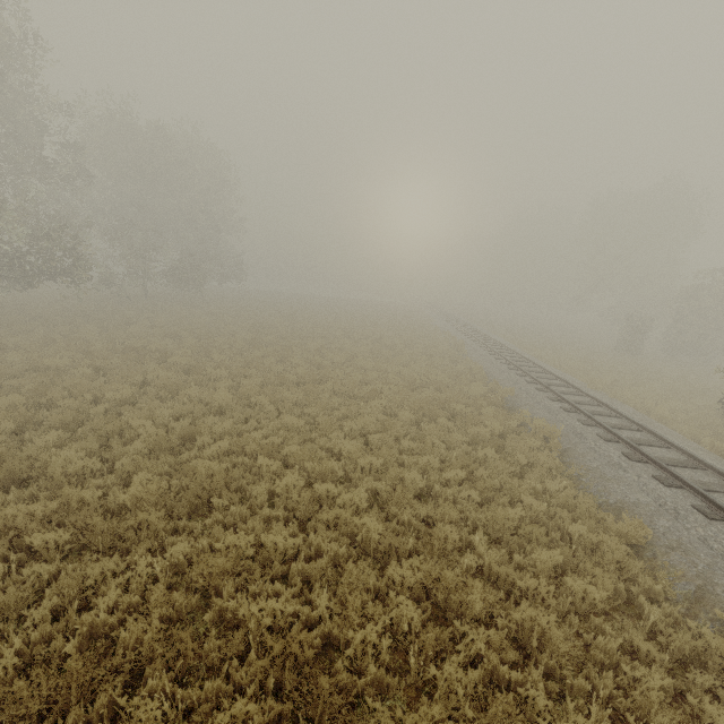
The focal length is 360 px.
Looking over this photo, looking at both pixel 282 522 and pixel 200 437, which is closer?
pixel 282 522

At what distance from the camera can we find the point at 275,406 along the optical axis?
12.5 metres

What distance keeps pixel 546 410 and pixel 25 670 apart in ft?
48.7

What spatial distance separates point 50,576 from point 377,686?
16.1 ft

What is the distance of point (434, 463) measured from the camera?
9.23 m

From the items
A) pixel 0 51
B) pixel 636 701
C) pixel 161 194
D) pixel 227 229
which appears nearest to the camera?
pixel 636 701

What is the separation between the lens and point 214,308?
101ft

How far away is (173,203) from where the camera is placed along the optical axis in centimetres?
3297

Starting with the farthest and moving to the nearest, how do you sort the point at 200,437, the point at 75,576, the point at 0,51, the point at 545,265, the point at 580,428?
the point at 545,265 → the point at 0,51 → the point at 580,428 → the point at 200,437 → the point at 75,576

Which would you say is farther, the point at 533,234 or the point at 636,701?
the point at 533,234

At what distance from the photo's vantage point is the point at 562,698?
15.1 feet

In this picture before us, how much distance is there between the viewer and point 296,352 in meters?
20.0

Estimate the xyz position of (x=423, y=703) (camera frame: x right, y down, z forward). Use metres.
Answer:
(0.73, 4.03, 4.27)

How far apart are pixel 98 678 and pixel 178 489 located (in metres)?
4.08

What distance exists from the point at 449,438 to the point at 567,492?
131 inches

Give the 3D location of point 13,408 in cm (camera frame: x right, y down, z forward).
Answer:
(-945, 127, 980)

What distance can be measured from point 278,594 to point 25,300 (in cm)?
3233

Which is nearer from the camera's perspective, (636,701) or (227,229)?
(636,701)

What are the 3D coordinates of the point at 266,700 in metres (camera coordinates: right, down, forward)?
(-1.12, 3.96, 4.23)

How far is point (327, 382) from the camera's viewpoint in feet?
47.1
